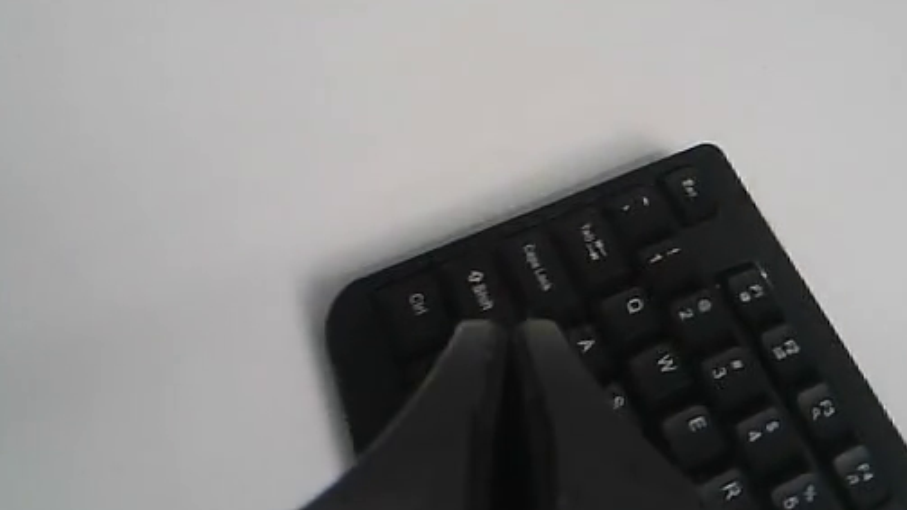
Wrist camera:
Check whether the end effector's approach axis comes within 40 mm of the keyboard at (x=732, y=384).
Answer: No.
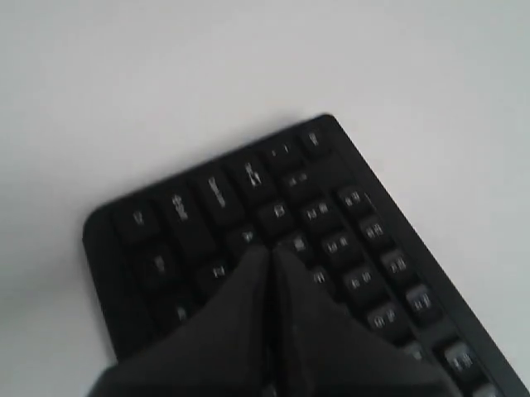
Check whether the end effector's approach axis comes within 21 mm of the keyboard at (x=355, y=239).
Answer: No.
